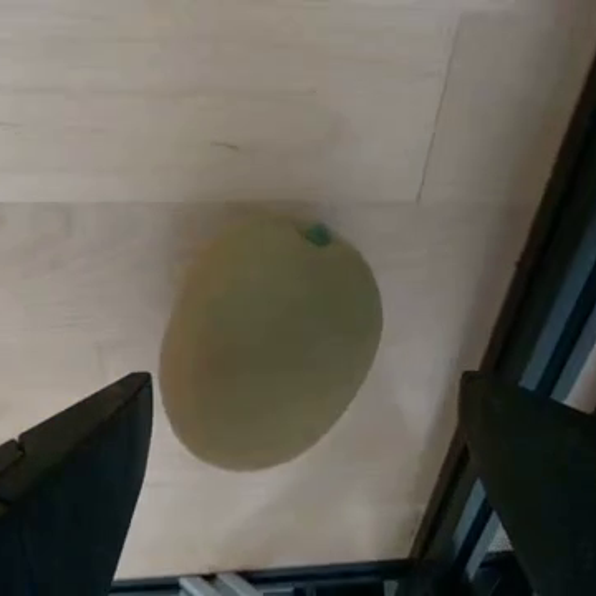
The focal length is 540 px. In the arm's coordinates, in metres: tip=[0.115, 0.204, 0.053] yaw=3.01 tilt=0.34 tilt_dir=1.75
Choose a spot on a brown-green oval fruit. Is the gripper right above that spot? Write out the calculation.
Brown-green oval fruit: at (273, 331)
Where the gripper would land: (287, 327)
Error right in the image ≈ -0.003 m
Error up in the image ≈ -0.001 m
Image right, in the arm's axes = (cos(yaw), sin(yaw)) = (cos(3.01), sin(3.01)) = (-0.991, 0.131)
Image up, in the arm's axes = (-sin(yaw), cos(yaw)) = (-0.131, -0.991)
Move = error right × image right + error up × image up = -0.003 × (-0.991, 0.131) + (-0.001) × (-0.131, -0.991) = (0.003, 0.001) m
Goal = tip + move = (0.115, 0.204) + (0.003, 0.001) = (0.118, 0.205) m
Length of the move = √(0.003² + 0.001²) = 0.003 m
Lined up (within 0.02 m)? 0.003 < 0.02, so yes
